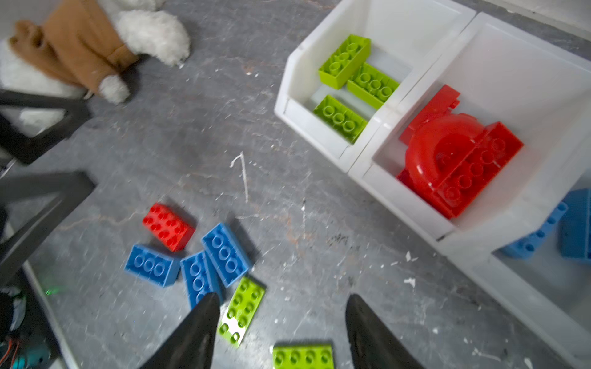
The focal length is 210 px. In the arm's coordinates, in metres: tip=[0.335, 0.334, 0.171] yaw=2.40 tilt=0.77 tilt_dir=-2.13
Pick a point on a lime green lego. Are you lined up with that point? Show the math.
Lime green lego: at (354, 50)
Spot straight below the gripper: (303, 269)
Gap right in the image ≈ 0.076 m
Gap up in the image ≈ 0.243 m
Image right, in the arm's axes = (cos(yaw), sin(yaw)) = (cos(2.40), sin(2.40)) = (-0.737, 0.675)
Image up, in the arm's axes = (-sin(yaw), cos(yaw)) = (-0.675, -0.737)
Move = gap right × image right + gap up × image up = 0.076 × (-0.737, 0.675) + 0.243 × (-0.675, -0.737) = (-0.220, -0.128) m
New position = tip + move = (0.335, 0.334) + (-0.220, -0.128) = (0.115, 0.206) m
Length of the move = √((-0.220)² + (-0.128)²) = 0.255 m
Lined up (within 0.02 m)? 0.255 ≥ 0.02, so no
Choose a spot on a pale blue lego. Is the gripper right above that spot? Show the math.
Pale blue lego: at (228, 258)
Spot straight below the gripper: (303, 269)
Gap right in the image ≈ -0.087 m
Gap up in the image ≈ 0.012 m
Image right, in the arm's axes = (cos(yaw), sin(yaw)) = (cos(2.40), sin(2.40)) = (-0.737, 0.675)
Image up, in the arm's axes = (-sin(yaw), cos(yaw)) = (-0.675, -0.737)
Move = gap right × image right + gap up × image up = -0.087 × (-0.737, 0.675) + 0.012 × (-0.675, -0.737) = (0.056, -0.068) m
New position = tip + move = (0.335, 0.334) + (0.056, -0.068) = (0.391, 0.266) m
Length of the move = √(0.056² + (-0.068)²) = 0.088 m
Lined up (within 0.02 m)? 0.088 ≥ 0.02, so no
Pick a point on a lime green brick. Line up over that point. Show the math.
Lime green brick: at (370, 85)
Spot straight below the gripper: (303, 269)
Gap right in the image ≈ 0.094 m
Gap up in the image ≈ 0.205 m
Image right, in the arm's axes = (cos(yaw), sin(yaw)) = (cos(2.40), sin(2.40)) = (-0.737, 0.675)
Image up, in the arm's axes = (-sin(yaw), cos(yaw)) = (-0.675, -0.737)
Move = gap right × image right + gap up × image up = 0.094 × (-0.737, 0.675) + 0.205 × (-0.675, -0.737) = (-0.208, -0.088) m
New position = tip + move = (0.335, 0.334) + (-0.208, -0.088) = (0.127, 0.246) m
Length of the move = √((-0.208)² + (-0.088)²) = 0.226 m
Lined up already (within 0.02 m)? 0.226 ≥ 0.02, so no
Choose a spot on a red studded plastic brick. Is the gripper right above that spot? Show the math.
Red studded plastic brick: at (165, 224)
Spot straight below the gripper: (303, 269)
Gap right in the image ≈ -0.180 m
Gap up in the image ≈ 0.052 m
Image right, in the arm's axes = (cos(yaw), sin(yaw)) = (cos(2.40), sin(2.40)) = (-0.737, 0.675)
Image up, in the arm's axes = (-sin(yaw), cos(yaw)) = (-0.675, -0.737)
Move = gap right × image right + gap up × image up = -0.180 × (-0.737, 0.675) + 0.052 × (-0.675, -0.737) = (0.098, -0.160) m
New position = tip + move = (0.335, 0.334) + (0.098, -0.160) = (0.433, 0.174) m
Length of the move = √(0.098² + (-0.160)²) = 0.188 m
Lined up (within 0.02 m)? 0.188 ≥ 0.02, so no
